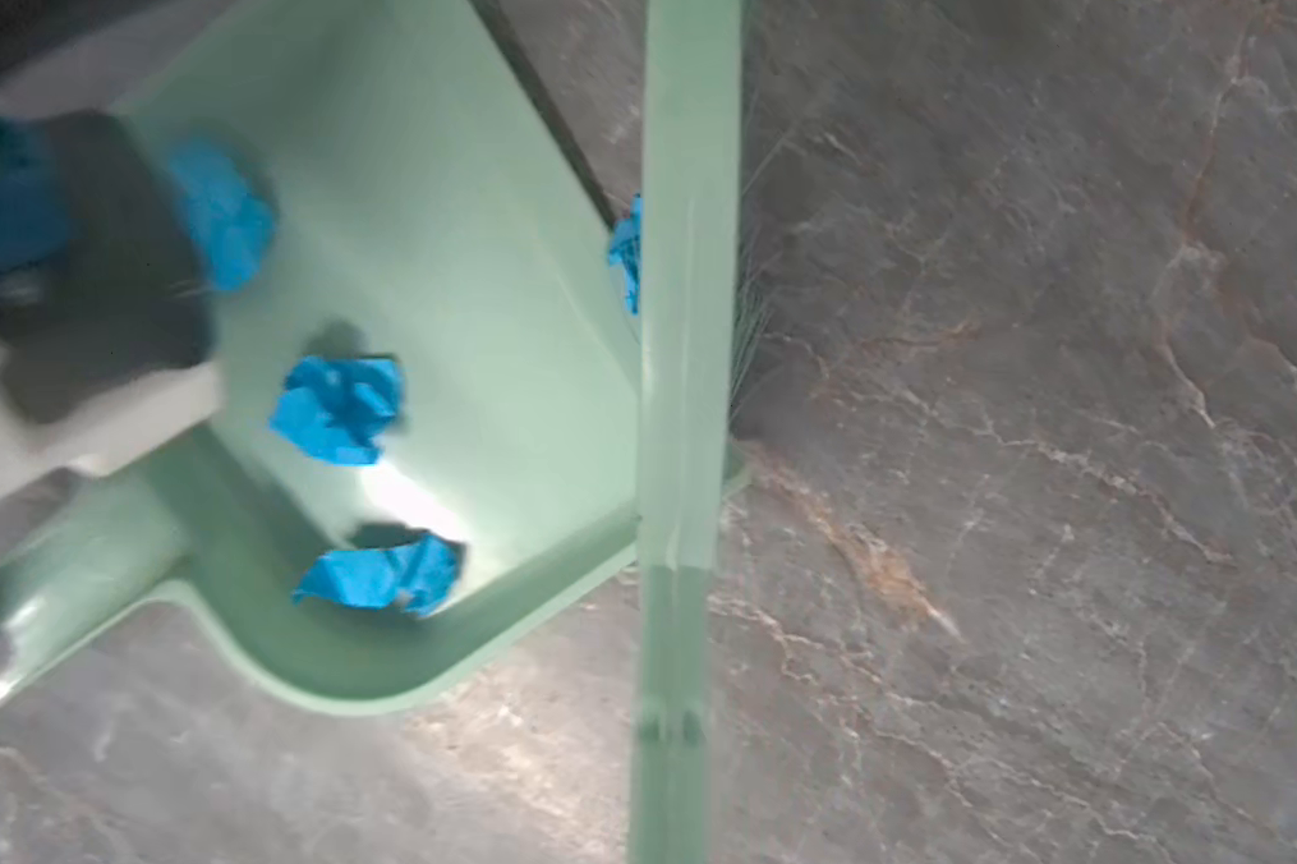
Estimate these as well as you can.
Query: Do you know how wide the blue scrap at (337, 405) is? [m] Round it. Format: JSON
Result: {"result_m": 0.03}
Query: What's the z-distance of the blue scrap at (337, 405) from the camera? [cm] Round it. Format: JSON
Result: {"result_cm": 22}
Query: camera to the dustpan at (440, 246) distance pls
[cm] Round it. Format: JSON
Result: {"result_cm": 22}
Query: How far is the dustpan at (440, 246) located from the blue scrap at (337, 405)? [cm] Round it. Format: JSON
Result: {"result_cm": 5}
